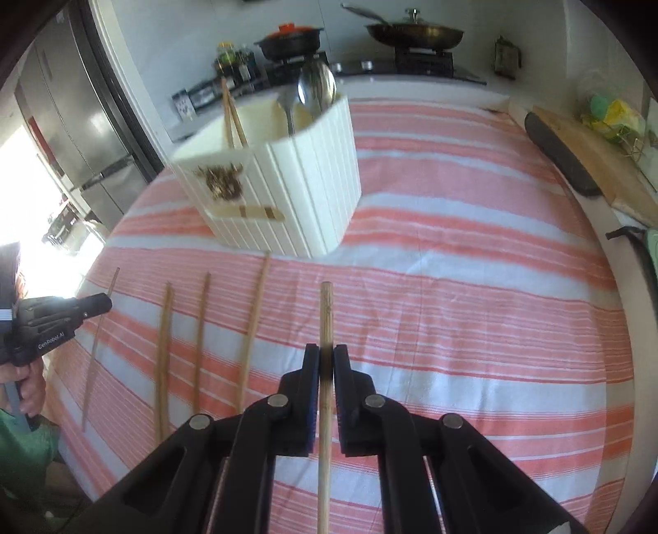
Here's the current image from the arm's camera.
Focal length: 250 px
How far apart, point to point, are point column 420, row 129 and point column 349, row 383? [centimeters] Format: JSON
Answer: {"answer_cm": 44.0}
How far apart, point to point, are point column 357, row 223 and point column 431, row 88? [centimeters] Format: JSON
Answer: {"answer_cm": 46.9}
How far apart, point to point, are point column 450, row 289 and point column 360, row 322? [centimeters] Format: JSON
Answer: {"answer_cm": 8.2}
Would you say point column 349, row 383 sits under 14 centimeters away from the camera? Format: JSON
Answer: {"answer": true}
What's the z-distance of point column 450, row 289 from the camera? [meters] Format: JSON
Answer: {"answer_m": 0.196}
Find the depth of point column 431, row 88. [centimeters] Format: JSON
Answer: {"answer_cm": 41.1}
